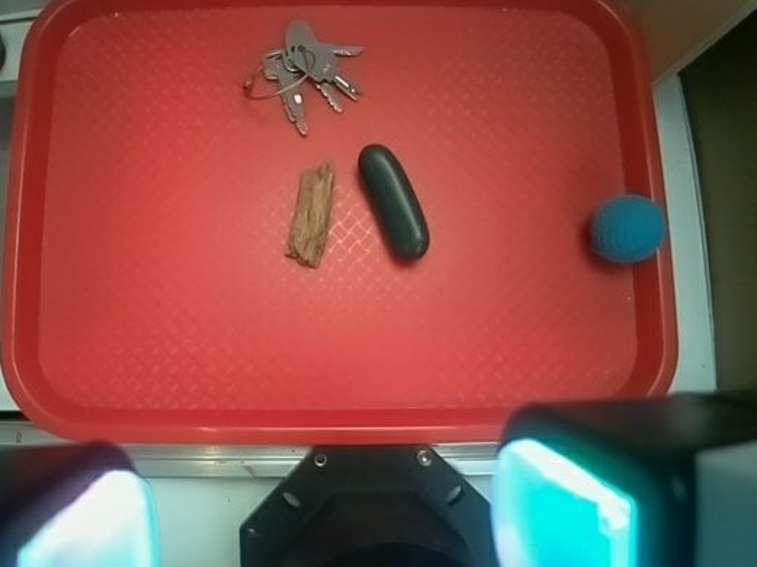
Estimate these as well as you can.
**Question:** The brown wood chip: how wide? Reply in plain English.
**Answer:** Looks like 2.1 centimetres.

**Question:** is the dark oval case over 4 centimetres wide
True or false?
**Answer:** false

**Question:** Estimate how far the red tray seen at (321, 388) lies from the brown wood chip seen at (310, 215) in the physical scene. Reply in plain English.
**Answer:** Around 10.1 centimetres, point to point.

**Question:** Guess the length of the dark oval case. Reply in plain English.
**Answer:** Roughly 7.1 centimetres.

**Question:** What would a ruler say the brown wood chip is, lengthwise? Reply in plain English.
**Answer:** close to 6.2 centimetres

